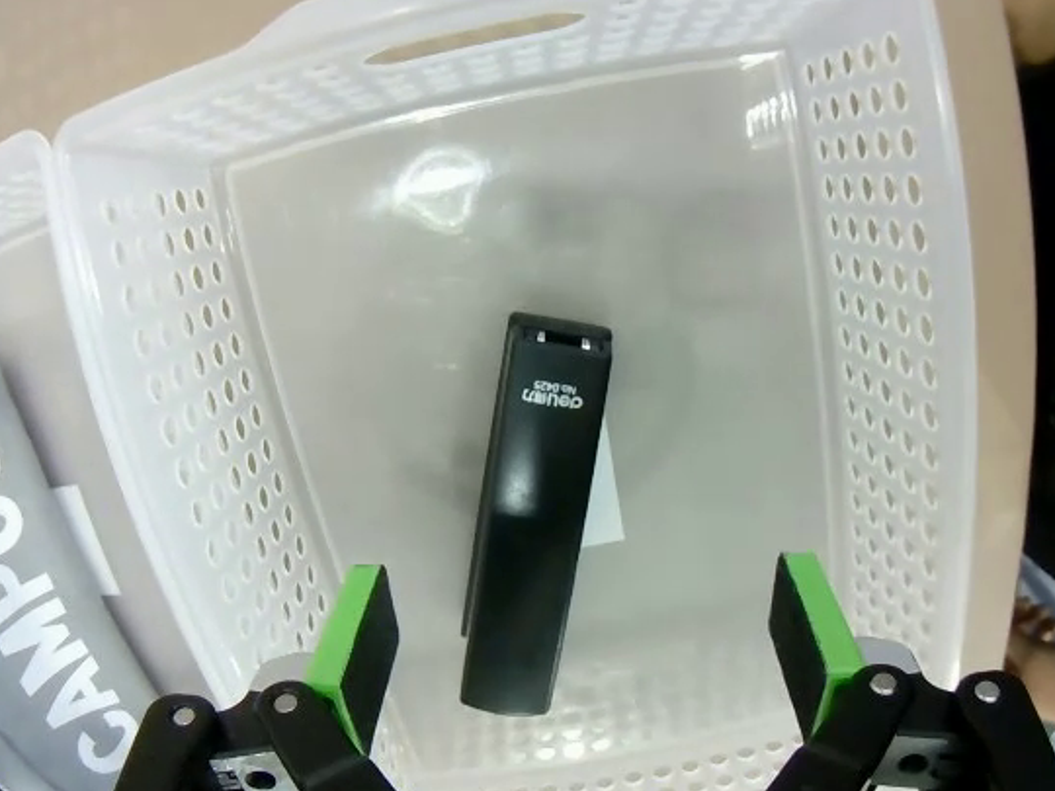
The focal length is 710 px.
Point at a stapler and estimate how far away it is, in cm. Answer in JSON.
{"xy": [536, 514], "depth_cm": 19.6}
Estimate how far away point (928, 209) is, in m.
0.157
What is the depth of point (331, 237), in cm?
21.5
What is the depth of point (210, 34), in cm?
19.8
